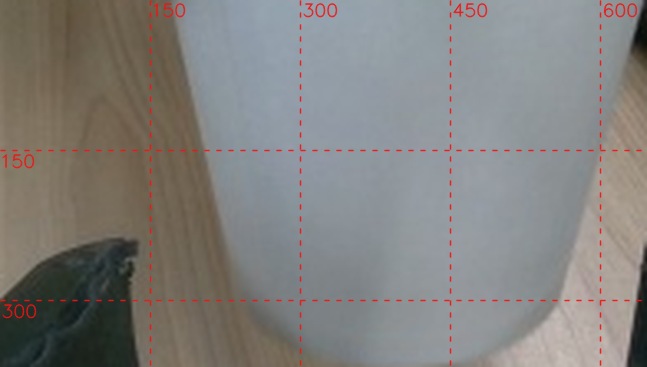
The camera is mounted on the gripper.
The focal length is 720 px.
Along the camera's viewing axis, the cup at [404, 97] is 8.9 centimetres out.
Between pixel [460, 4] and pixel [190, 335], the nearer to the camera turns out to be pixel [460, 4].
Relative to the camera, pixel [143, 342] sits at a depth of 17.9 centimetres.
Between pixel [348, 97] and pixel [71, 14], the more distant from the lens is pixel [71, 14].
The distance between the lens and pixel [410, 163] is 9.4 centimetres.
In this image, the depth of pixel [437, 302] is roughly 10.5 centimetres.
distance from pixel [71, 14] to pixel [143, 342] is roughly 12.2 centimetres
